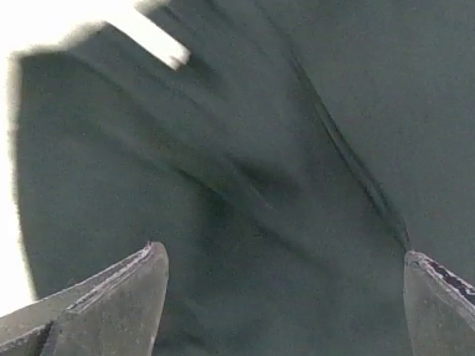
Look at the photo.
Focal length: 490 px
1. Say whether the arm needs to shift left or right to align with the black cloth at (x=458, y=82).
Right
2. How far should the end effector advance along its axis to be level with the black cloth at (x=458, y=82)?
~0.204 meters
